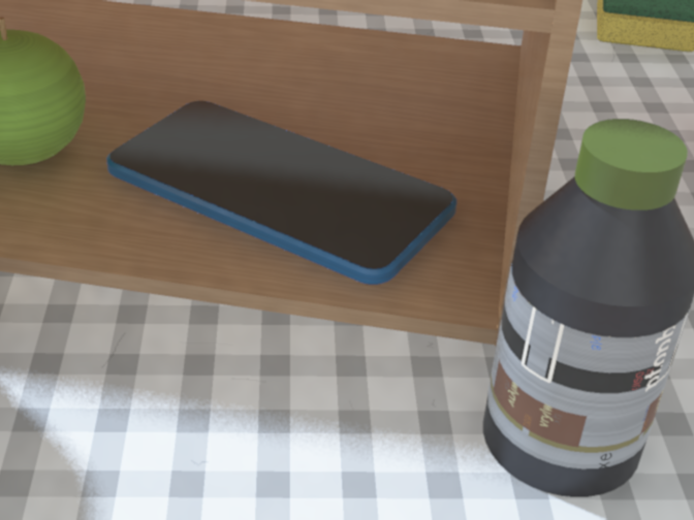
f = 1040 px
**Question:** Let me know the depth of the bottle seen at <593, 315>. (Unit: inches)
**Answer:** 12.3

**Question:** i need the depth for the spot at <323, 76>
(Unit: inches)
**Answer:** 22.8

**Question:** Find the distance between the phone seen at <286, 190> and the spot at <314, 39>. (Unit: inches)
**Answer:** 6.8

**Question:** distance from camera to the spot at <581, 429> in inches?
**Answer:** 13.4

**Question:** Tell me the distance from the camera to the phone seen at <286, 190>. (Unit: inches)
**Answer:** 18.6

**Question:** Of the spot at <690, 241> and the spot at <671, 31>, which one is farther from the camera?
**Answer:** spot at <671, 31>

